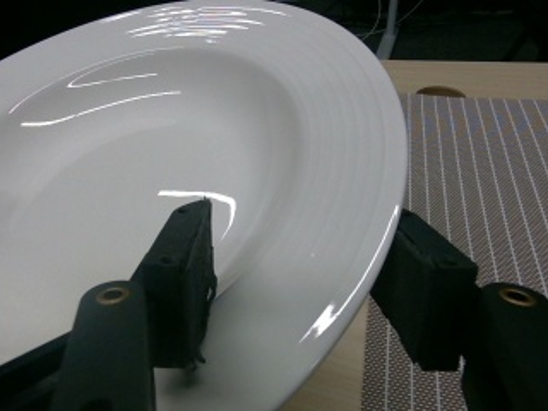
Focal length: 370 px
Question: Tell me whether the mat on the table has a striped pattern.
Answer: Yes, it does.

Question: I want to know how far the deep plate @ (153, 129) is from the camera. (Unit: cm)
Answer: I'd say 16.9 centimetres.

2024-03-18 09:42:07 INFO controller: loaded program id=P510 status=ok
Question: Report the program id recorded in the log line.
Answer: The program id is P510.

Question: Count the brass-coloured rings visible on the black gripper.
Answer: Two rings.

Question: How far from the camera would you say point (435, 384) is in cm?
Answer: 20.0 centimetres.

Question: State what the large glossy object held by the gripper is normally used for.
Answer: It is normally used for serving food.

Question: Find the distance between point (160, 336) and the camera. (Unit: cm)
Answer: 7.0 centimetres, roughly.

